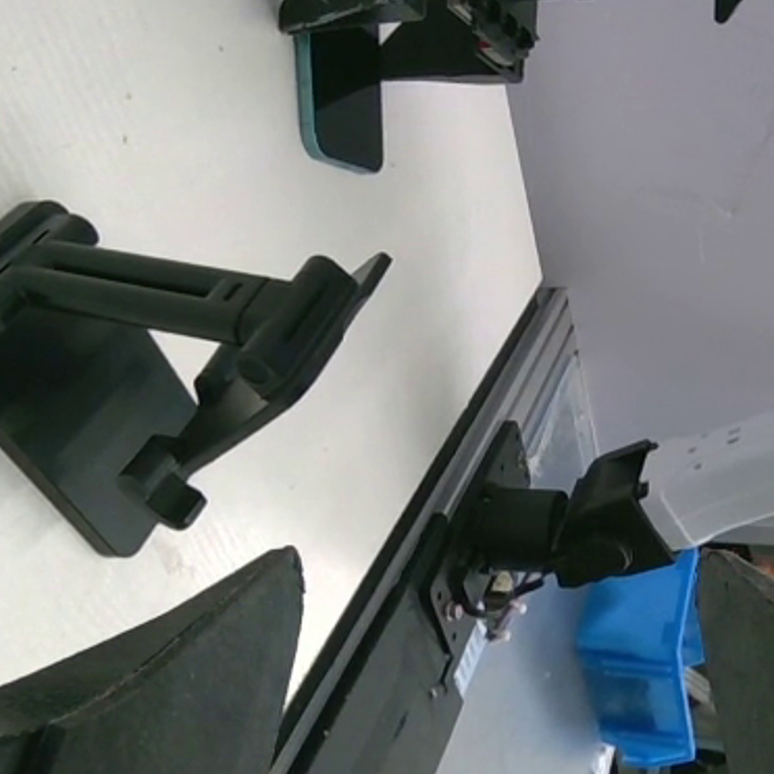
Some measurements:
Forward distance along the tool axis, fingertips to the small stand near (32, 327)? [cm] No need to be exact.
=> 12
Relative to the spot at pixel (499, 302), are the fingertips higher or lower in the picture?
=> lower
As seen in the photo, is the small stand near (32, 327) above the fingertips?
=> yes
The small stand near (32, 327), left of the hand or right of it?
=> left
